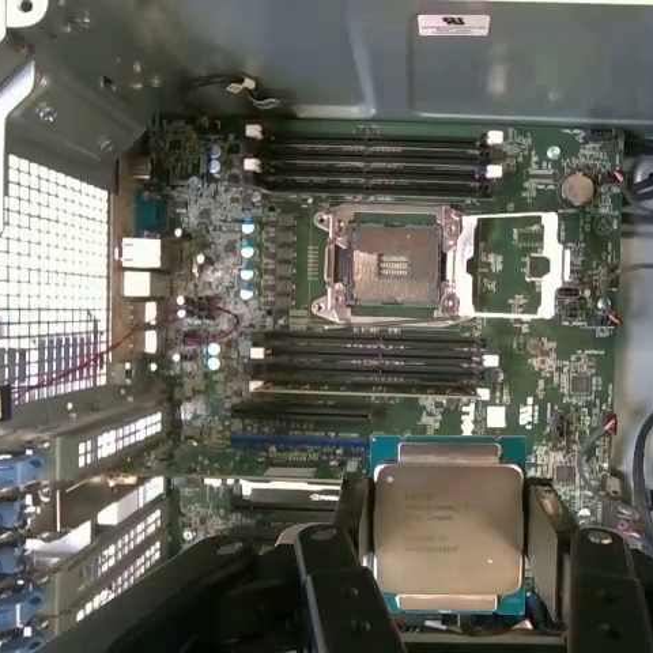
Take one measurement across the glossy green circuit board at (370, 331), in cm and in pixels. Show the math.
Physical size ≈ 28.4 cm
Edges: (170, 326), (613, 338)
Size in pixels = √((613 - 170)² + (338 - 326)²) = 443 px
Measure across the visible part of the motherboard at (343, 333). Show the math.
Physical size ≈ 28.9 cm
Edges: (162, 329), (613, 341)
Size in pixels = √((613 - 162)² + (341 - 329)²) = 451 px
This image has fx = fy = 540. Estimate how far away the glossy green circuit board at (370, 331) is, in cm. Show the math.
Depth = focal length · physical size / size in pixels = 540 · 28.4 / 443 = 34.6 cm
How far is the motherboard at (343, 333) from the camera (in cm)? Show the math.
Depth = focal length · physical size / size in pixels = 540 · 28.9 / 451 = 34.6 cm
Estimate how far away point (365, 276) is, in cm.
34.2
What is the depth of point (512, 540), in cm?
15.5
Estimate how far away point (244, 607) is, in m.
0.097
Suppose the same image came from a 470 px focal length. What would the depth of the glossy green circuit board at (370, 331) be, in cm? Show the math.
Depth = focal length · physical size / size in pixels = 470 · 28.4 / 443 = 30.1 cm
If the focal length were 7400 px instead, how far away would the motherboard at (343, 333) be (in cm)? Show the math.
Depth = focal length · physical size / size in pixels = 7400 · 28.9 / 451 = 474.2 cm
